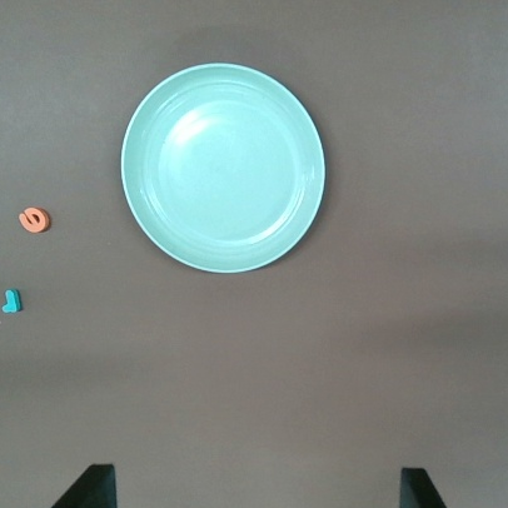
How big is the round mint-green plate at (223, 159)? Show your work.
Physical span ≈ 19.9 cm
Opposite edges: (223, 64), (223, 272)
Span in the image = 272 - 64 = 208 px
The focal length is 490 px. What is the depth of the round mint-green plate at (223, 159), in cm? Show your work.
Depth = focal length * physical span / span in the image = 490 * 19.9 / 208 = 46.9 cm
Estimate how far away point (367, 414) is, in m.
0.58
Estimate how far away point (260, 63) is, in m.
0.47
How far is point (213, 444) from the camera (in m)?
0.59
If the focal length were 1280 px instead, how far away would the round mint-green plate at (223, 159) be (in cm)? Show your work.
Depth = focal length * physical span / span in the image = 1280 * 19.9 / 208 = 122.5 cm
